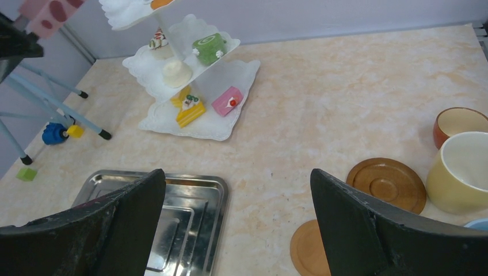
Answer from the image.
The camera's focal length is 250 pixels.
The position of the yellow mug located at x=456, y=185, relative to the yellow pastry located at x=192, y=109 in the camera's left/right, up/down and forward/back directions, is 370 mm to the right, 123 mm down and 273 mm back.
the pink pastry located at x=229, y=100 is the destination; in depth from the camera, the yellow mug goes farther
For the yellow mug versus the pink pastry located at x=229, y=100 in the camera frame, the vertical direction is down.
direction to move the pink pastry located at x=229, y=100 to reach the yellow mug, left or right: right
